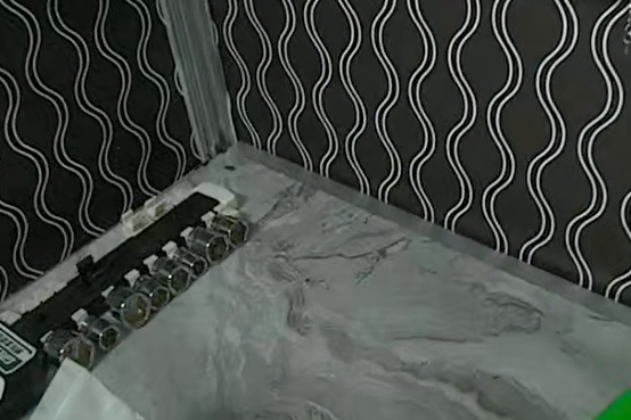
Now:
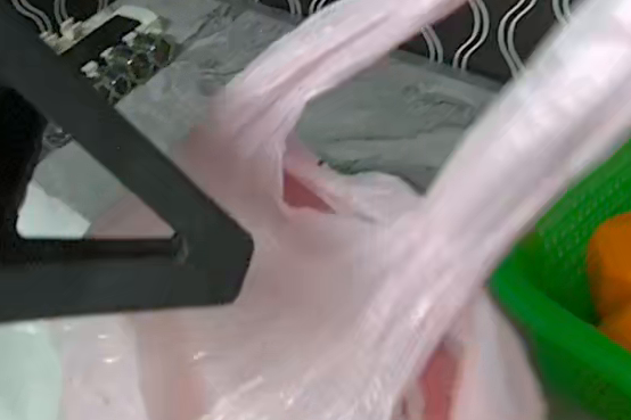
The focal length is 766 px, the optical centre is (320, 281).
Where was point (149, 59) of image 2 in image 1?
[226, 242]
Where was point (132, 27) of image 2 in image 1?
[210, 207]
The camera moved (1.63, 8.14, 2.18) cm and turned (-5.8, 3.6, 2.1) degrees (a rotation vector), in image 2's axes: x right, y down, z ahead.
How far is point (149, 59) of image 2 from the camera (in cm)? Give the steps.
Match in image 1: (226, 242)
Lens distortion: small, but non-square pixels can throw off triangulation
Depth ≈ 68.9 cm
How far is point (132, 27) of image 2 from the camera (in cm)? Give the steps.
Match in image 1: (210, 207)
Lens distortion: small, but non-square pixels can throw off triangulation
Depth ≈ 71.9 cm
